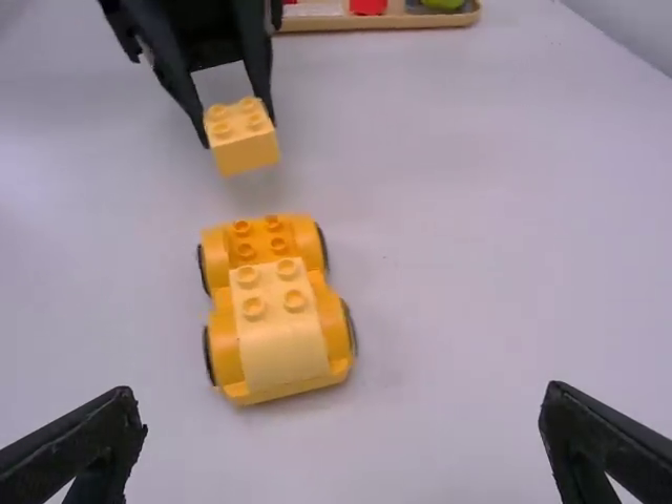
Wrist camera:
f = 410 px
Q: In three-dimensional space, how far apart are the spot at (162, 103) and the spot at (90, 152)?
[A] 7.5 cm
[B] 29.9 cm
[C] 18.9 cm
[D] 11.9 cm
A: A
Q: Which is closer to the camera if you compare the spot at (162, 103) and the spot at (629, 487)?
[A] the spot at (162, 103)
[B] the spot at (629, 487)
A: B
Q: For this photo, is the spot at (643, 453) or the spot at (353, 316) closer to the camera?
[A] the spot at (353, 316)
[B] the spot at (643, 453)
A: B
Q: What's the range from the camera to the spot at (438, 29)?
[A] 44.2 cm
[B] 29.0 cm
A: A
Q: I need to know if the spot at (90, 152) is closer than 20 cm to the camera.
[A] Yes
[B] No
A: B
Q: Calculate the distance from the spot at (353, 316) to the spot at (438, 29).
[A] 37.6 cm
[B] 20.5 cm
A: A
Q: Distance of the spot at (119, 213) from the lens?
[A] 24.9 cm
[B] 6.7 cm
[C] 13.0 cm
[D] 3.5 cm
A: A
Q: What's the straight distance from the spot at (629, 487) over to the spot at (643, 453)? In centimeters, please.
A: 0.8 cm.
